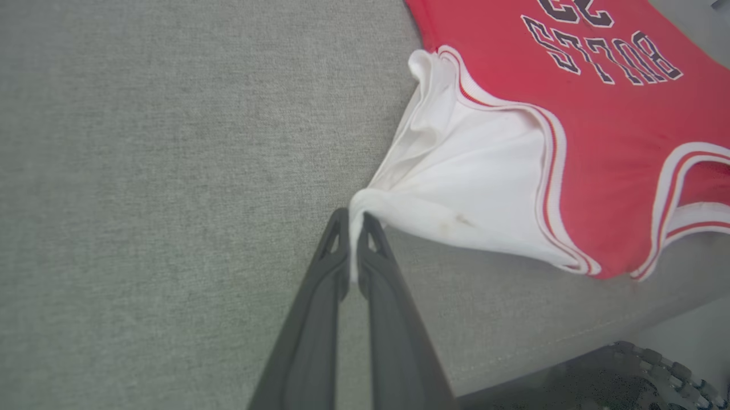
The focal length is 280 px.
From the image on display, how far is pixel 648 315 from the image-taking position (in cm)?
18.5

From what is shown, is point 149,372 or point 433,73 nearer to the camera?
point 149,372

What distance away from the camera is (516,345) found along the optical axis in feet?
0.513

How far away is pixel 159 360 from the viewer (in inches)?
4.76

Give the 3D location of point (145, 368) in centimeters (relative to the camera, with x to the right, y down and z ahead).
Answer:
(-9.7, 7.7, 11.9)

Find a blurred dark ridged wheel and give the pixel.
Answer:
[644,370]

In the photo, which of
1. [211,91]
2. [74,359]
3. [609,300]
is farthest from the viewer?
[609,300]

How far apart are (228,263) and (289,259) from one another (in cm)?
2.9

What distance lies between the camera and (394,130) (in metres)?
0.169

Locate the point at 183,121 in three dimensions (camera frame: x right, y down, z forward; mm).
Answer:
(-96, -40, 148)

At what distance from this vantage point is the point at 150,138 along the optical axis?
14.3 cm

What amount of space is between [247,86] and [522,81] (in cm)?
18.4

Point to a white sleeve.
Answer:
(473,188)

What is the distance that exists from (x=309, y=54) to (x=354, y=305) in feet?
0.496

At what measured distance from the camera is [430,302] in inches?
5.93

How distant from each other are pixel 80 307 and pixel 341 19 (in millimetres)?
217

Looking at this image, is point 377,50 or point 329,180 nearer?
point 329,180

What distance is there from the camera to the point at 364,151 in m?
0.162

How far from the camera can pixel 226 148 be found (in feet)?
0.485
